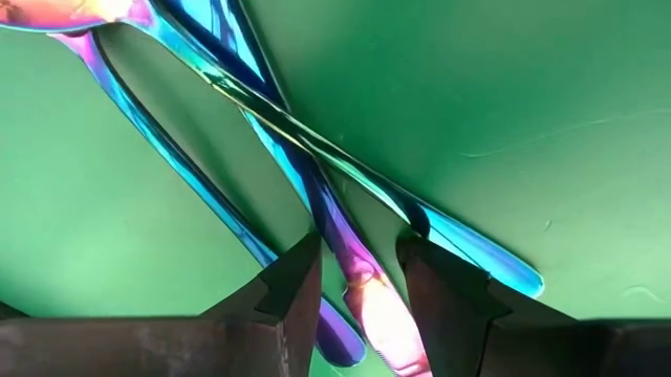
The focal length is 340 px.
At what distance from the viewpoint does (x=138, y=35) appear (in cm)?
8.0

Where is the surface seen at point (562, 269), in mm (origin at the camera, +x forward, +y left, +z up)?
(114, -76, -26)

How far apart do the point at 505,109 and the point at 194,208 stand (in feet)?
0.310

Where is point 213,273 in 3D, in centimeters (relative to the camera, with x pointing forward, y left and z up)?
(12.3, 4.6, -3.0)

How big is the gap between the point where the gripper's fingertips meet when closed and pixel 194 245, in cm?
6.0

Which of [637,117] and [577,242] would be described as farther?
[577,242]

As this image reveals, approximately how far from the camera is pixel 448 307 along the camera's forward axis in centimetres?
7.8

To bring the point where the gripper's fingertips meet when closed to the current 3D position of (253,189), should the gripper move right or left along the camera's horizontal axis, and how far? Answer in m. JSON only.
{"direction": "left", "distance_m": 0.035}

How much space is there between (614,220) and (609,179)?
16 millimetres

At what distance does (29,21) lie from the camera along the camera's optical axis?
0.081 m

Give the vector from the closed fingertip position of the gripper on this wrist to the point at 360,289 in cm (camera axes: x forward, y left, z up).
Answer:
(0.5, 0.3, -1.4)

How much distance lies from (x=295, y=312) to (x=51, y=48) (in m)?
0.087

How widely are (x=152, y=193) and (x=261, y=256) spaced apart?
39mm

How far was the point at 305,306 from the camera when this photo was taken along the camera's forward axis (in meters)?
0.074

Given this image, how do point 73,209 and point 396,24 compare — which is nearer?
point 396,24

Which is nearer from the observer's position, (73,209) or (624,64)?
(624,64)

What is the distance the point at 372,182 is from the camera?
97 mm

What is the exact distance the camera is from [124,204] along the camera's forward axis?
109 millimetres

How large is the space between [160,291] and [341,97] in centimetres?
10.3

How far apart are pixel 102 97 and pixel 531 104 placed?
0.111 metres

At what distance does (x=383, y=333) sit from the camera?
0.403ft

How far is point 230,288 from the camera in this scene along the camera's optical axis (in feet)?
0.416

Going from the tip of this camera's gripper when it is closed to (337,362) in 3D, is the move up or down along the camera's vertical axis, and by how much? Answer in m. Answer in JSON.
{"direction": "down", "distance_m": 0.049}

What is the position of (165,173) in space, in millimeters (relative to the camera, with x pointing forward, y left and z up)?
(100, 51, 6)

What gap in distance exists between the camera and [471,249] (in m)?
0.108
